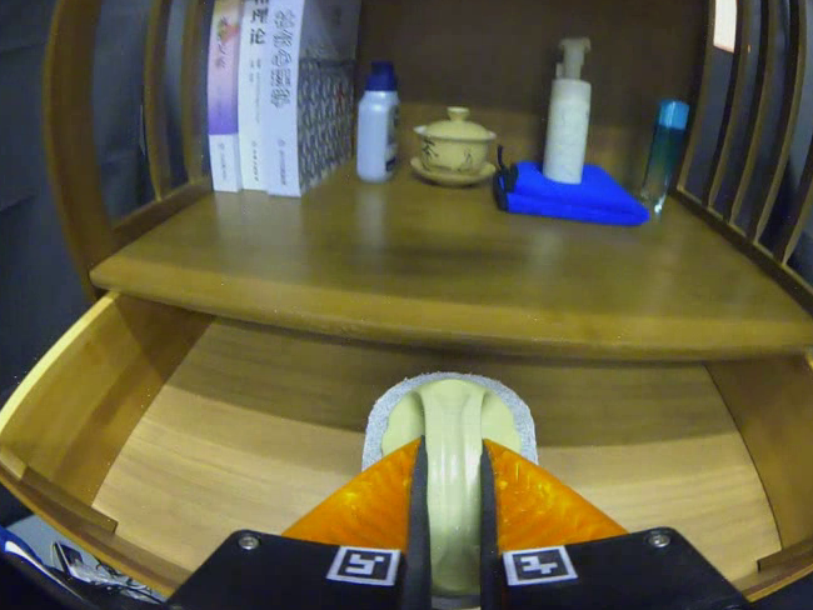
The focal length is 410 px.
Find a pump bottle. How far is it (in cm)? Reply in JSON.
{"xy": [568, 118], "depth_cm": 38.2}
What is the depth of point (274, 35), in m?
0.263
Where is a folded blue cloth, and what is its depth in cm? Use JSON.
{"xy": [573, 195], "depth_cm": 35.9}
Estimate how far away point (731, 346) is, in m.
0.197
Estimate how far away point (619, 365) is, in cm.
34.0
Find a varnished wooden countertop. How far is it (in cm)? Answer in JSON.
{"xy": [442, 268], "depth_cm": 25.8}
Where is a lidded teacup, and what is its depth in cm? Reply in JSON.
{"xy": [455, 143], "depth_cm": 36.3}
